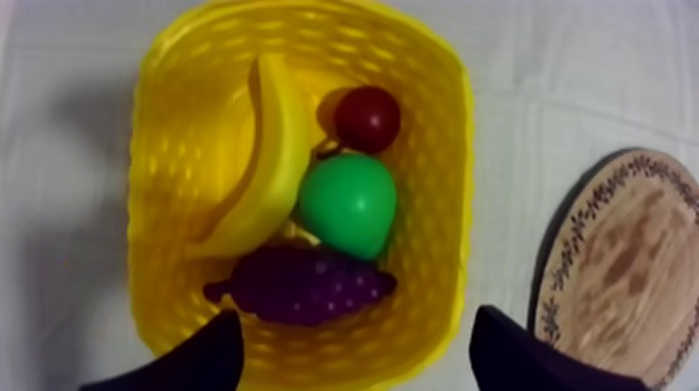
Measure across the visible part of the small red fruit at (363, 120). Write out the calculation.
True span: about 4.8 cm
Edge pixels: (333, 120), (399, 120)
Span in the image = 399 - 333 = 66 px
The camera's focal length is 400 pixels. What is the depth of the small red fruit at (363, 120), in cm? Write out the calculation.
Depth = focal length * true span / span in the image = 400 * 4.8 / 66 = 29.1 cm
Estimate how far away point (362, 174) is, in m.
0.27
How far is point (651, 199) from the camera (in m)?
0.35
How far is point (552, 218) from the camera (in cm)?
34.7
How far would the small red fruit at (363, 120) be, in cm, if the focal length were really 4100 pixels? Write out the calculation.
Depth = focal length * true span / span in the image = 4100 * 4.8 / 66 = 298.2 cm
